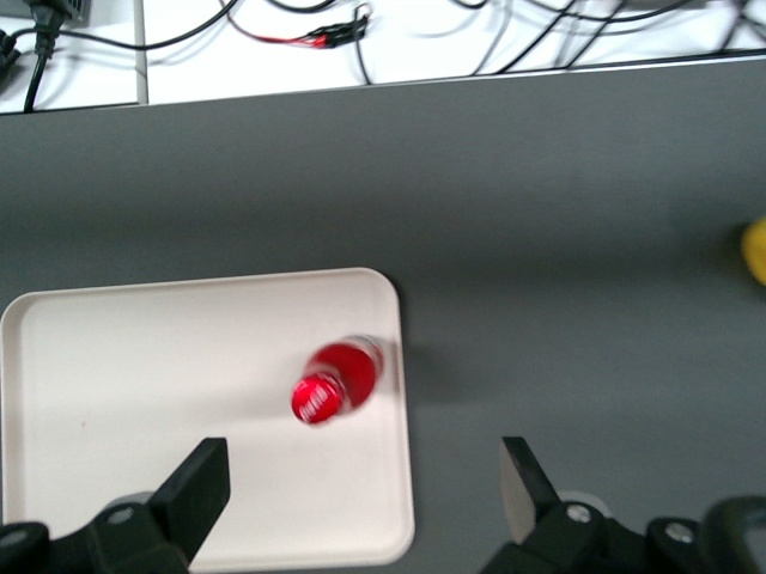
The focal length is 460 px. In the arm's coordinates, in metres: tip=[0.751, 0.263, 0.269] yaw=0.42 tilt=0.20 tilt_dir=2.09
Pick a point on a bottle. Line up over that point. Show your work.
Bottle: pixel (341, 373)
Spot straight below the gripper: (386, 365)
Offset right in the image ≈ -0.022 m
Offset up in the image ≈ 0.010 m
Image right, in the arm's axes = (cos(yaw), sin(yaw)) = (cos(0.42), sin(0.42)) = (0.913, 0.408)
Image up, in the arm's axes = (-sin(yaw), cos(yaw)) = (-0.408, 0.913)
Move = offset right · image right + offset up · image up = -0.022 · (0.913, 0.408) + 0.010 · (-0.408, 0.913) = (-0.024, 0.000) m
Goal = tip + move = (0.751, 0.263) + (-0.024, 0.000) = (0.727, 0.263) m
Distance to move = √((-0.024)² + 0.000²) = 0.024 m
Lined up before moving (within 0.02 m)? 0.024 ≥ 0.02, so no
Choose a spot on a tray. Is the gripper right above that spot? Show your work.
Tray: pixel (121, 376)
Spot straight below the gripper: (386, 365)
Offset right in the image ≈ -0.252 m
Offset up in the image ≈ -0.007 m
Image right, in the arm's axes = (cos(yaw), sin(yaw)) = (cos(0.42), sin(0.42)) = (0.913, 0.408)
Image up, in the arm's axes = (-sin(yaw), cos(yaw)) = (-0.408, 0.913)
Move = offset right · image right + offset up · image up = -0.252 · (0.913, 0.408) + (-0.007) · (-0.408, 0.913) = (-0.227, -0.109) m
Goal = tip + move = (0.751, 0.263) + (-0.227, -0.109) = (0.524, 0.154) m
Distance to move = √((-0.227)² + (-0.109)²) = 0.252 m
Lined up (within 0.02 m)? 0.252 ≥ 0.02, so no
